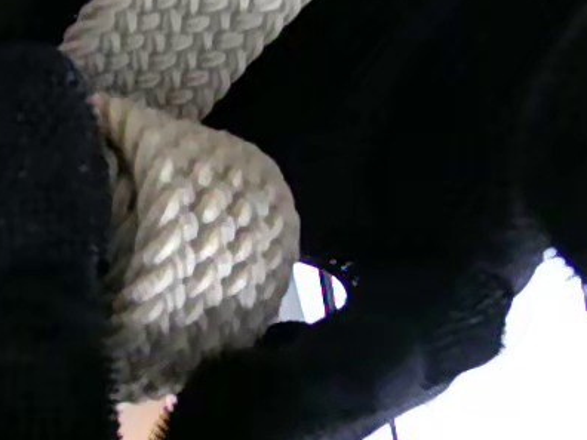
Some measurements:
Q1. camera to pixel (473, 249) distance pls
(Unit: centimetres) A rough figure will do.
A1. 15

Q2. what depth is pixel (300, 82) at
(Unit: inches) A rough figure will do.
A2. 6

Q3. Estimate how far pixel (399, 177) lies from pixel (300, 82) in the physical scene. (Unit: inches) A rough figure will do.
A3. 1

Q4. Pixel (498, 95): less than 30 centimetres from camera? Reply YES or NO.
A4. YES

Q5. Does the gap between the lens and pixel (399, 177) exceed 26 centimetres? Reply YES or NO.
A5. NO

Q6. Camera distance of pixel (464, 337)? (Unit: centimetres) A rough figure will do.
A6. 15

